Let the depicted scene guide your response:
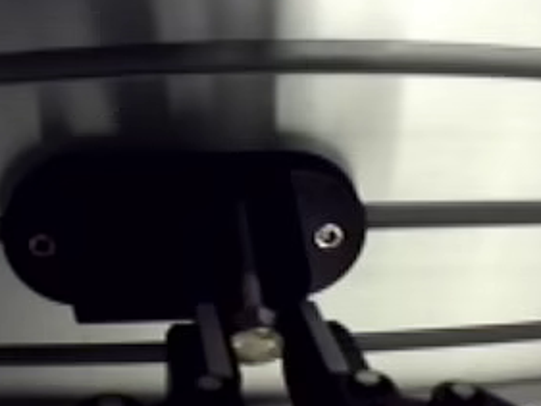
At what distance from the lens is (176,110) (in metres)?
0.198

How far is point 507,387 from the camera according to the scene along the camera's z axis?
26.9cm

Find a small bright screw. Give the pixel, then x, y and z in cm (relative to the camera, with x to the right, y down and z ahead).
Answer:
(41, 243), at (-6.4, 1.1, 19.9)

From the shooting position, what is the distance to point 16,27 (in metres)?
0.179

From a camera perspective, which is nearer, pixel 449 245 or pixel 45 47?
pixel 45 47

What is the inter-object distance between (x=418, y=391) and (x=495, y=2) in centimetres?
14.2

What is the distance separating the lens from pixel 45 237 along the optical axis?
19.9 centimetres

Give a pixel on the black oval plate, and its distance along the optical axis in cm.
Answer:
[122,237], 20.1 cm

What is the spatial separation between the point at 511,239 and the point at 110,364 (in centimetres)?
14.0

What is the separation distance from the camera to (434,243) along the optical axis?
232mm

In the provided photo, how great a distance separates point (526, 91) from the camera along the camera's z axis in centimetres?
20.9

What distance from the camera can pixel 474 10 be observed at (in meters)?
0.194

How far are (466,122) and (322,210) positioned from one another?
0.051 meters

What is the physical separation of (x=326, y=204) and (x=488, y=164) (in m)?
0.054

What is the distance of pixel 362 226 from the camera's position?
0.697ft

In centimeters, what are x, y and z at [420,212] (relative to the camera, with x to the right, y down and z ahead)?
(4.7, 0.3, 23.0)

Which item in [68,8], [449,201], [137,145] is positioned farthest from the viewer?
[449,201]

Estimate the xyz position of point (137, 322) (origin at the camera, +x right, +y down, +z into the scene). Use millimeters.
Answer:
(-38, 34, 208)

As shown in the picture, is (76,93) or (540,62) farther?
(540,62)
